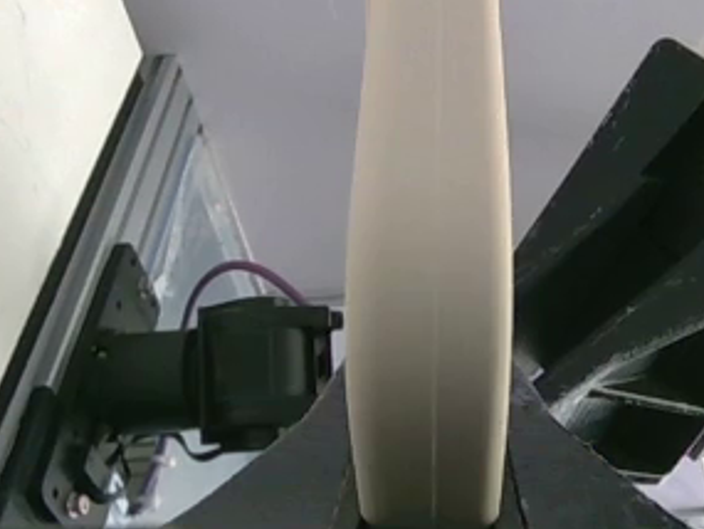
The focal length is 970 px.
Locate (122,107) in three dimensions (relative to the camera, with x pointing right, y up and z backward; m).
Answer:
(-0.168, 0.116, -0.731)

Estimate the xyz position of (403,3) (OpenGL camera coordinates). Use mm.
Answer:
(5, 24, -89)

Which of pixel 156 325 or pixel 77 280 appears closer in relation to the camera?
pixel 77 280

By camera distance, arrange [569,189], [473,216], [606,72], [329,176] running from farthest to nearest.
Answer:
[329,176] → [606,72] → [569,189] → [473,216]

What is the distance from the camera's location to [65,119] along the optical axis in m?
0.614

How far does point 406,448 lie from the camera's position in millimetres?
76

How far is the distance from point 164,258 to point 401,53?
0.676 meters

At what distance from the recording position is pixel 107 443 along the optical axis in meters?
0.597

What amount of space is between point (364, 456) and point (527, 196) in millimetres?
827

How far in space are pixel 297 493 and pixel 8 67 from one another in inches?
20.32

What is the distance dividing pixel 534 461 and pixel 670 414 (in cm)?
17.6

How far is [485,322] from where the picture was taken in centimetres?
7.2

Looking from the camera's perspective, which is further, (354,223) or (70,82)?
(70,82)

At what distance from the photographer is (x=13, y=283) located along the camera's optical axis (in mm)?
539

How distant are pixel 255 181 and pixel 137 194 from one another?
0.689ft

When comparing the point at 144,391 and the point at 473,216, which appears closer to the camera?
the point at 473,216

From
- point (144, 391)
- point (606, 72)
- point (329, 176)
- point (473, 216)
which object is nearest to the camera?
point (473, 216)

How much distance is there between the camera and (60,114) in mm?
607

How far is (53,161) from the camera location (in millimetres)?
591

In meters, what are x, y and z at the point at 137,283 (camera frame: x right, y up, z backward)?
(-0.143, -0.012, -0.671)

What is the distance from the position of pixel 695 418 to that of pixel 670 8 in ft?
1.849

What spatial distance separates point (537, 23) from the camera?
758 millimetres

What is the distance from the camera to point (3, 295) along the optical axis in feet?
1.727
